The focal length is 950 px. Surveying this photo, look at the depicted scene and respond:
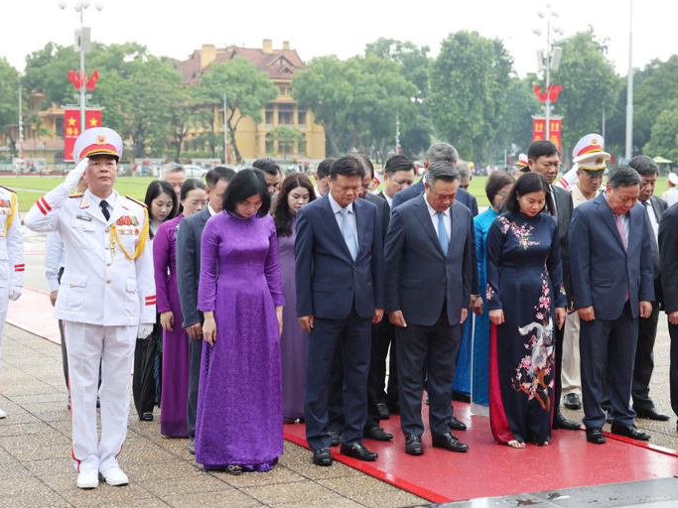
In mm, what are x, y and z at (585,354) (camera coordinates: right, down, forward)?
(1597, 654, 6115)

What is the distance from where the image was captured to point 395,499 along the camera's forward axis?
474 centimetres

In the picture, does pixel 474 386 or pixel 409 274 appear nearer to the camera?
pixel 409 274

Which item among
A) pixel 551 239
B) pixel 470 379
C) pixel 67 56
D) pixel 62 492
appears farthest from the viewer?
pixel 67 56

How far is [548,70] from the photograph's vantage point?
35394 mm

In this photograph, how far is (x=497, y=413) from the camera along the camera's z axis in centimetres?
593

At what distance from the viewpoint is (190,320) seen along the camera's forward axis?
5.47 metres

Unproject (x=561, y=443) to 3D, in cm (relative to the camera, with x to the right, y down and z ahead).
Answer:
(141, 120, 597)

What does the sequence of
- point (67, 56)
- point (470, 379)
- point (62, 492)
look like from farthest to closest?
point (67, 56) > point (470, 379) > point (62, 492)

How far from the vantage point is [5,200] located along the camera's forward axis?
6806 millimetres

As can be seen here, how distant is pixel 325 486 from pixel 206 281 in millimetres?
1301

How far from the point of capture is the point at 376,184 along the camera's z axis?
10.6 metres

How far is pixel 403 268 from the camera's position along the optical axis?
573cm

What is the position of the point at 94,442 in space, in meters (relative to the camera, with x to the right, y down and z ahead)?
(-1.29, 0.99, 5.08)

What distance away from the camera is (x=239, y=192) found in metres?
5.24

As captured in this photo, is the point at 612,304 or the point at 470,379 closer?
the point at 612,304

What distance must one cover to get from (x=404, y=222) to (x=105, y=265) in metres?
1.75

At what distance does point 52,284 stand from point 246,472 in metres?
2.16

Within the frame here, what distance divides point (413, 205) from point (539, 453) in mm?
1673

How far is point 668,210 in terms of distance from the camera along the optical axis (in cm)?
632

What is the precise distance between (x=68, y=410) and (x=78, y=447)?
179cm

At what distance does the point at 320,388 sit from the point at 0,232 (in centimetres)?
265

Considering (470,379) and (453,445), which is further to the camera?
(470,379)
